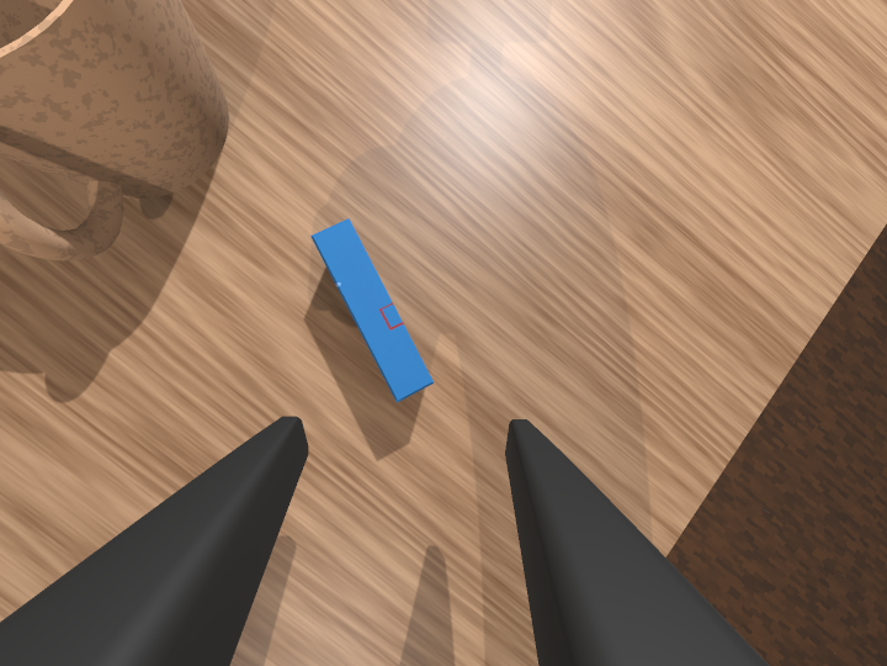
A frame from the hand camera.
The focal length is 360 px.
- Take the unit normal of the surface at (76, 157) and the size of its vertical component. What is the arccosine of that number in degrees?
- 85°
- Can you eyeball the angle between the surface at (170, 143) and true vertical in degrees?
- 7°
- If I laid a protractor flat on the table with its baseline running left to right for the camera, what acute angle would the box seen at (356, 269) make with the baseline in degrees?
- 62°
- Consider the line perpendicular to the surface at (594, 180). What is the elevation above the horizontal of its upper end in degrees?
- 90°
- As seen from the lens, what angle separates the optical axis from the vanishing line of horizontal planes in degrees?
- 83°
